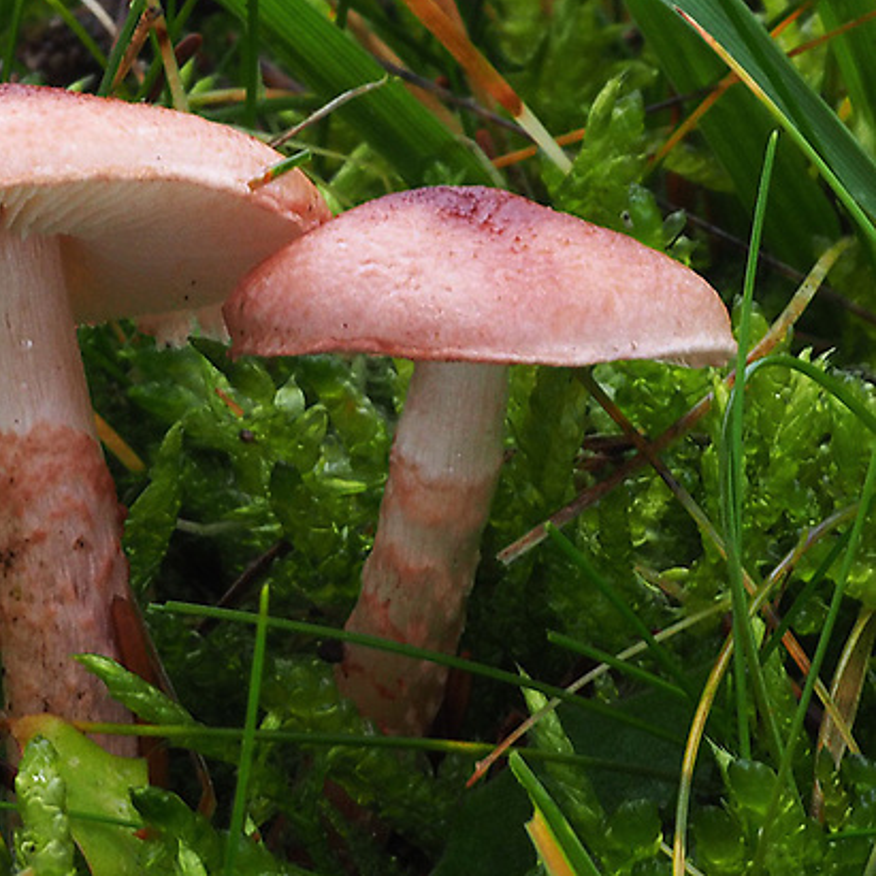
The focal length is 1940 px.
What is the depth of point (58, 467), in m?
0.126
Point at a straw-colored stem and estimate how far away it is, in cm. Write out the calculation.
Position in the image: (35, 478)
Edges: (1, 231), (103, 742)
Span in pixels = sqrt((103 - 1)^2 + (742 - 231)^2) = 521 px
Physical span: about 3.4 cm
Distance from the camera = focal length * physical span / span in pixels = 1940 * 3.4 / 521 = 12.7 cm
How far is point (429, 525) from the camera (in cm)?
12.4
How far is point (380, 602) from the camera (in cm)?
12.6
